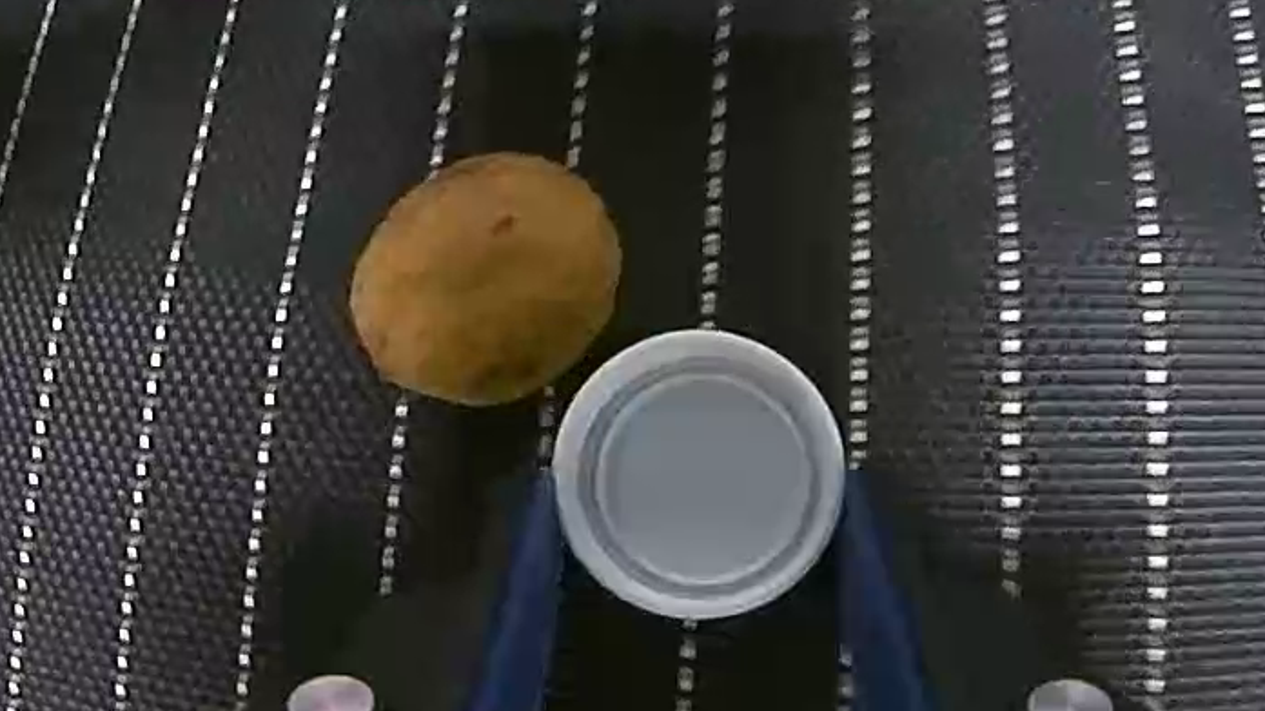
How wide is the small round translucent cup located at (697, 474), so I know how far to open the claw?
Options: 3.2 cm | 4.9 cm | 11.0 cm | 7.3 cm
3.2 cm
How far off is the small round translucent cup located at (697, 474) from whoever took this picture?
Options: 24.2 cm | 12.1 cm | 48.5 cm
12.1 cm
